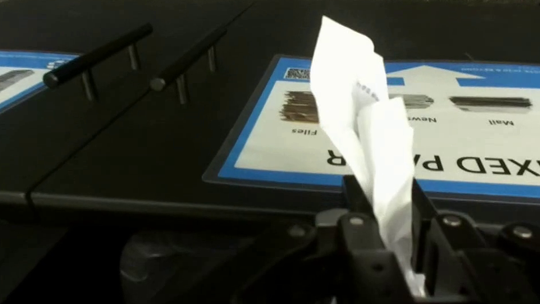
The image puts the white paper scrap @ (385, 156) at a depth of 5.6 in.
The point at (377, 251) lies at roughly 4.1 in from the camera.
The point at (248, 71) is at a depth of 16.1 in.
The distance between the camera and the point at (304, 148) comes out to 10.8 in.
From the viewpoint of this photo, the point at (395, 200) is 5.6 in away.
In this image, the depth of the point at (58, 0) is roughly 30.6 in.
